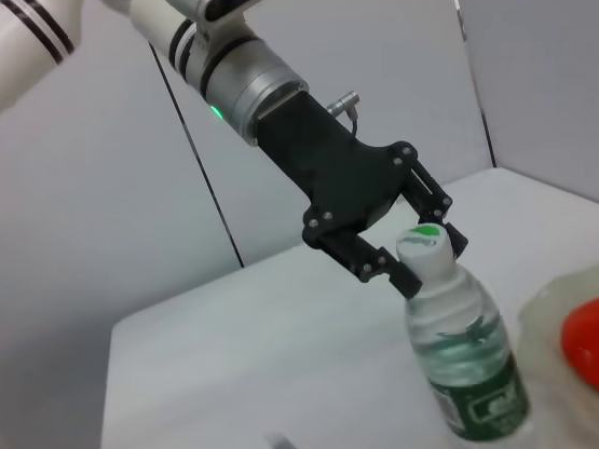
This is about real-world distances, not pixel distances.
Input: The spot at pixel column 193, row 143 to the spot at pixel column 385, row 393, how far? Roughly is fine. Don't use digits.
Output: Four hundred forty-four millimetres
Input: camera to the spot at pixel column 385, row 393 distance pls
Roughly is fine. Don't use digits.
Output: Five hundred sixty-seven millimetres
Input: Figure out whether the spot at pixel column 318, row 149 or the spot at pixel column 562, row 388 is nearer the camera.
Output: The spot at pixel column 318, row 149
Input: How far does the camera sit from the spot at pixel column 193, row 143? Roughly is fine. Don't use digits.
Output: Eight hundred sixty-two millimetres
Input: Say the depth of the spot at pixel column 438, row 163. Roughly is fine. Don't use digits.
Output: Nine hundred fifty-four millimetres
